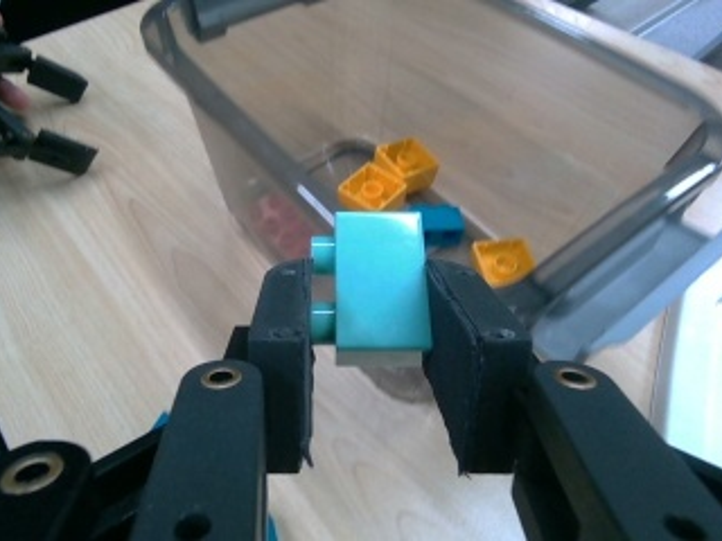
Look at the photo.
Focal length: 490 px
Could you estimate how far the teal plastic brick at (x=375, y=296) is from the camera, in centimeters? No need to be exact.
10
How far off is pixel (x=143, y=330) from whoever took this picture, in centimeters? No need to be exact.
27
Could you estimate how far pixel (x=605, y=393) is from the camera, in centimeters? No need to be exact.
7
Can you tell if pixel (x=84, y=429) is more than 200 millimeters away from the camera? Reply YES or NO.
YES
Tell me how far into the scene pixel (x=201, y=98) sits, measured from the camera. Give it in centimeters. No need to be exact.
19
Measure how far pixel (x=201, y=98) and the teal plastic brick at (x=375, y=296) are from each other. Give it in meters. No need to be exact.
0.14
